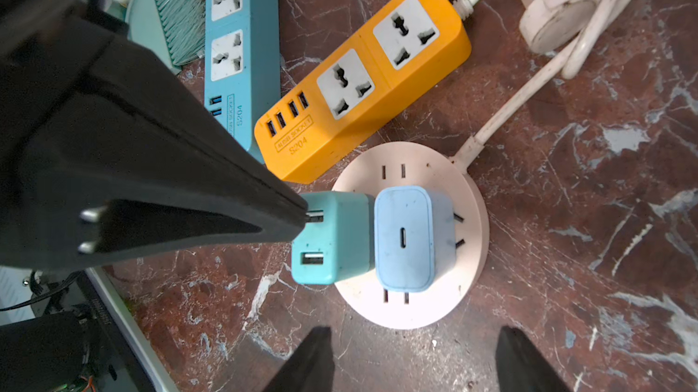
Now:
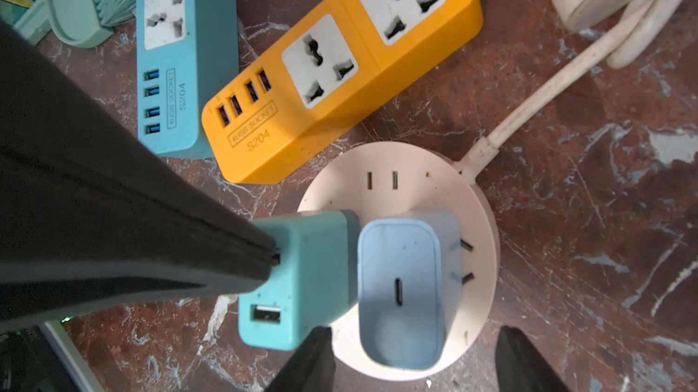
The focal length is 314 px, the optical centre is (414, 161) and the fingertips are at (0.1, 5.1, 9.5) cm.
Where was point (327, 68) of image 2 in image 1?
[351, 89]
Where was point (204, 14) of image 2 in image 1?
[257, 52]
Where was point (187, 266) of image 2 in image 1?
[252, 207]
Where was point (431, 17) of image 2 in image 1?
[428, 48]
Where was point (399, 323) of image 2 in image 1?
[403, 259]
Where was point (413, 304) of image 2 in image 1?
[413, 245]
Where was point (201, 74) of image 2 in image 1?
[254, 98]
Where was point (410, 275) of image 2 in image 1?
[411, 224]
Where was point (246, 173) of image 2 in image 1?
[289, 171]
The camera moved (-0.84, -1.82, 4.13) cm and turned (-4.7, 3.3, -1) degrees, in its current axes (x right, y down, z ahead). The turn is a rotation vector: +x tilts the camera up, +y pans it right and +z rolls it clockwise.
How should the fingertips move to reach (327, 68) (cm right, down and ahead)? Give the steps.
In image 1: (351, 89)
Lens distortion: small
Without the rotation = (351, 89) rotated by (4.7, -3.3, 1) degrees = (332, 59)
Parallax in y = 59 − 68 = -9 px, too small to triangulate
Depth by eye ≈ 15.5 cm
Right of the camera ≈ -4.3 cm
Down from the camera ≈ -4.3 cm
Offset = (right, down, depth) − fingertips = (-4.3, -4.3, 15.5) − (0.1, 5.1, 9.5) = (-4.4, -9.4, 6.0) cm
Would the fingertips close on that exact spot? no
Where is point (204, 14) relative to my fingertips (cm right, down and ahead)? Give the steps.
In image 1: (257, 52)
Lens distortion: small
Without the rotation = (257, 52) rotated by (4.7, -3.3, 1) degrees = (230, 15)
Parallax in x = 230 − 204 = 26 px
Pixels from centre = 230 − 414 = -184 px
Depth = (focal length × move right − pixels from centre × move ahead) / parallax = (314 × (-0.84) − (-184) × 4.13) / 26 = (-263.76 − (-759.92)) / 26 = 496.16 / 26 = 19.1 cm
Right of the camera ≈ -12.8 cm
Down from the camera ≈ -8.4 cm
Offset = (right, down, depth) − fingertips = (-12.8, -8.4, 19.1) − (0.1, 5.1, 9.5) = (-12.9, -13.5, 9.6) cm
Would the fingertips close on that exact spot? no
